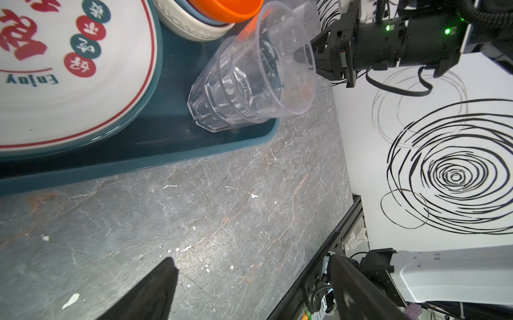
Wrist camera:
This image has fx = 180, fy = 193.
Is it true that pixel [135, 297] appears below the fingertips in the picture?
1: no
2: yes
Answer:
2
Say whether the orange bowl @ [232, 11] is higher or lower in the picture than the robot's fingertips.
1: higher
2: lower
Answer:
1
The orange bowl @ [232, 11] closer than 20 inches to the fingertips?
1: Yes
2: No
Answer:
1
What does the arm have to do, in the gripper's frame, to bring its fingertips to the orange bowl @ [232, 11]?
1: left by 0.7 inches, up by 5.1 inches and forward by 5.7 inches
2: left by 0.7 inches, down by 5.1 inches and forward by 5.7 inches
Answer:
1
